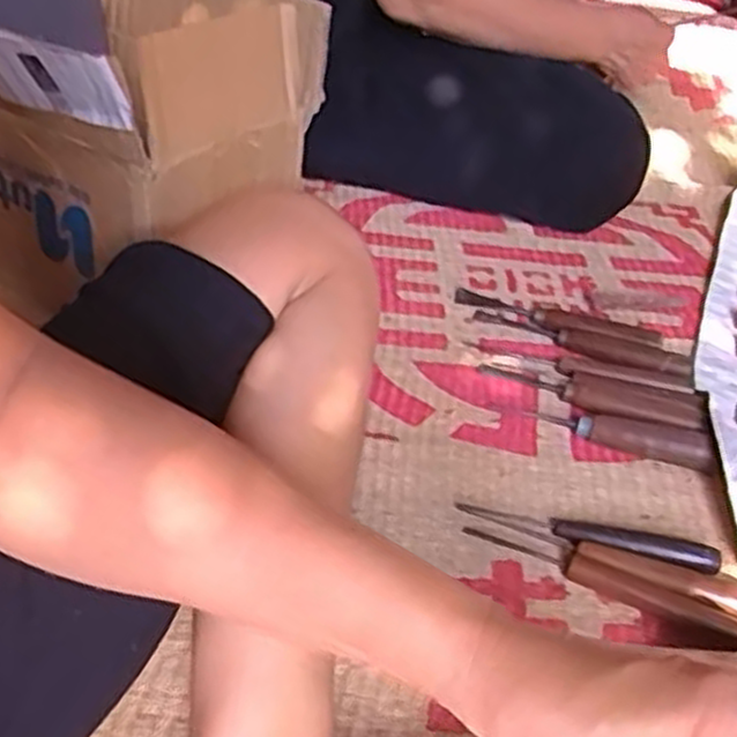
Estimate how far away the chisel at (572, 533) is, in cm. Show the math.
Endpoints: (457, 508), (722, 560)
Physical size ≈ 17.2 cm
Size in pixels = √((722 − 457)² + (560 − 508)²) = 270 px
Focal length ≈ 860 px
Distance = focal length × physical size / size in pixels = 860 × 17.2 / 270 = 54.8 cm
